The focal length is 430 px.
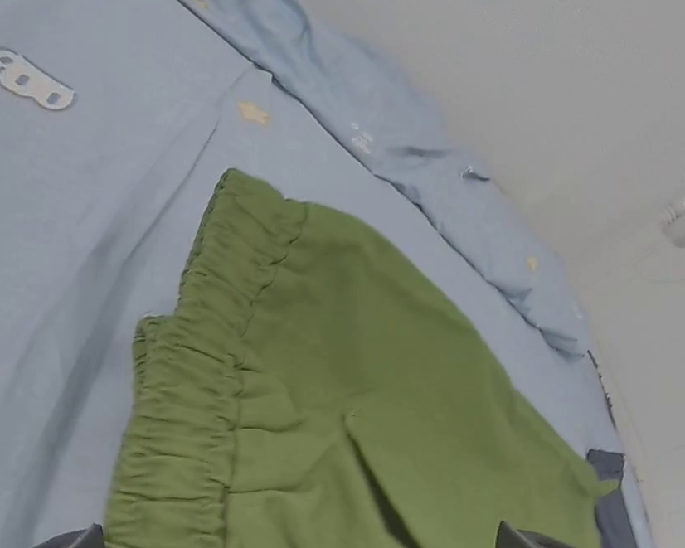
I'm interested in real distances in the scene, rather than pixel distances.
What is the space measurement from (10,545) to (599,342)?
50.58 inches

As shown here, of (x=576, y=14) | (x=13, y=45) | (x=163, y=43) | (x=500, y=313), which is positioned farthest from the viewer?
(x=576, y=14)

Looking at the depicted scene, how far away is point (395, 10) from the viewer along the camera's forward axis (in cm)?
129.7

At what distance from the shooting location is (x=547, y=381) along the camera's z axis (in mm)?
589

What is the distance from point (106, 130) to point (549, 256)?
79.1 centimetres

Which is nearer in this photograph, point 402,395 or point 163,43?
point 402,395

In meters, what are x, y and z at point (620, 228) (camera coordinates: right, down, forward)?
(0.893, -0.162, 1.269)

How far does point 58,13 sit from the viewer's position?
226 millimetres

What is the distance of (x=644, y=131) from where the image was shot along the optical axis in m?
1.473

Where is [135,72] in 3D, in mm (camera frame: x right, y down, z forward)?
(-131, -135, 251)

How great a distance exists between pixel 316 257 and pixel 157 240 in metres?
0.075

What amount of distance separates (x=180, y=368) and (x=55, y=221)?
0.282ft

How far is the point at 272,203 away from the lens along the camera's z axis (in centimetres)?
15.4

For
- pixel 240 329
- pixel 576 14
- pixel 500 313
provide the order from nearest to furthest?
1. pixel 240 329
2. pixel 500 313
3. pixel 576 14

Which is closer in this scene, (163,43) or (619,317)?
(163,43)

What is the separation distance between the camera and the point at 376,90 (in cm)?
52.8

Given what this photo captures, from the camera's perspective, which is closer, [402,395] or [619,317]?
[402,395]

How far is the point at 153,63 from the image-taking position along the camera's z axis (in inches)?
10.78

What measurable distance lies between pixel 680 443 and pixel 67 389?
3.674 ft

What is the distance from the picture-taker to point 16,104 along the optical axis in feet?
0.527

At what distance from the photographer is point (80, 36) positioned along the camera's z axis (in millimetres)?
230

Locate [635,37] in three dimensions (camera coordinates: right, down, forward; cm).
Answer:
(103.8, -84.9, 128.2)

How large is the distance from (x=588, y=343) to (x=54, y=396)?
901 millimetres
